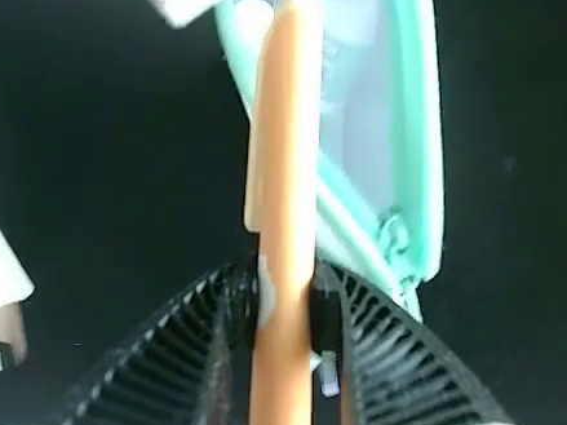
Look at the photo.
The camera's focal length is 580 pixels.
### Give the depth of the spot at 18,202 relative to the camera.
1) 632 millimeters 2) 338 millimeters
2

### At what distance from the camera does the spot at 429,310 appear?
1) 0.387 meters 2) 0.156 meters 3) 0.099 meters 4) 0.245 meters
1

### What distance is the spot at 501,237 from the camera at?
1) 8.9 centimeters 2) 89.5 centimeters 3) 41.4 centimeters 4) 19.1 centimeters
3

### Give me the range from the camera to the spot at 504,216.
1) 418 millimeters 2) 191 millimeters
1

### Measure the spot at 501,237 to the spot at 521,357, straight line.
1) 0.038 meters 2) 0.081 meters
2

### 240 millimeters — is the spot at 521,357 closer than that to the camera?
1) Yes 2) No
2

